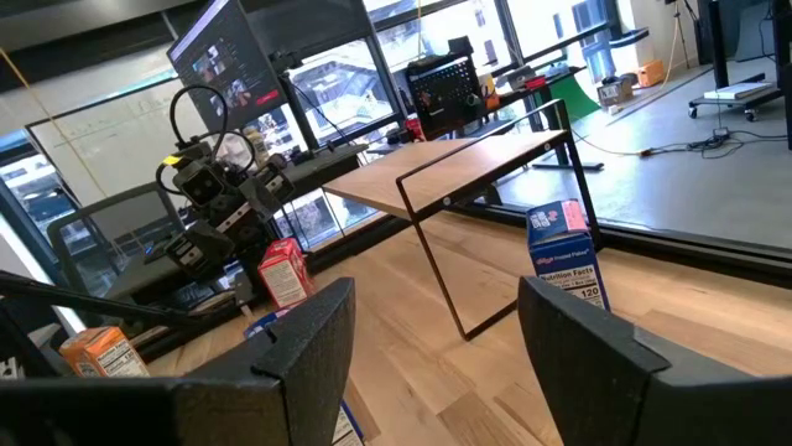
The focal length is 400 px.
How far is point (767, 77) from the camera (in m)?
3.130
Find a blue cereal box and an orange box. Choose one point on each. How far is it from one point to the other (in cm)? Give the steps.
Blue cereal box: pixel (562, 252), depth ≈ 27.1 cm
Orange box: pixel (100, 353), depth ≈ 46.2 cm
Offset across the image ≈ 47.8 cm
Depth offset = 46.2 - 27.1 = 19.1 cm
Total distance = √(offset across the image² + depth offset²) = √(47.8² + 19.1²) = 51.5 cm
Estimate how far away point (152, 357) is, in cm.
67.4
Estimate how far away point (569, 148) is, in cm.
43.9
